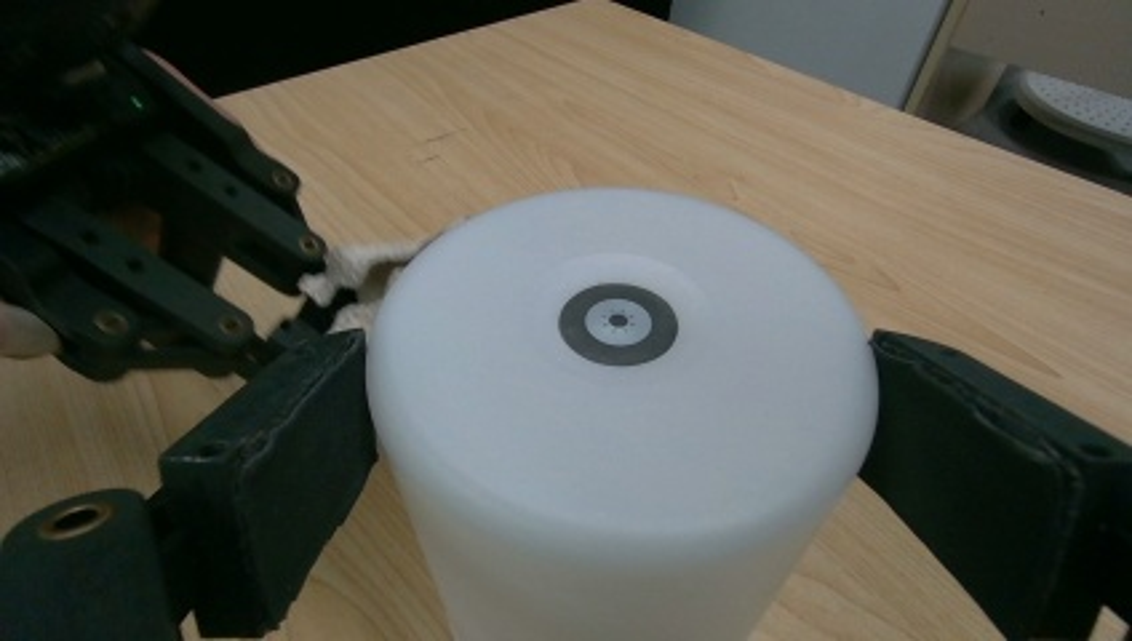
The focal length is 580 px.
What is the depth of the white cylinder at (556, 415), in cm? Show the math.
True size ~ 5.8 cm
Edges: (375, 415), (874, 415)
Size in pixels = 874 - 375 = 499 px
Depth = focal length * true size / size in pixels = 580 * 5.8 / 499 = 6.7 cm
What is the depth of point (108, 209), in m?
0.15
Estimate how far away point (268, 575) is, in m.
0.06
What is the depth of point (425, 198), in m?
0.33
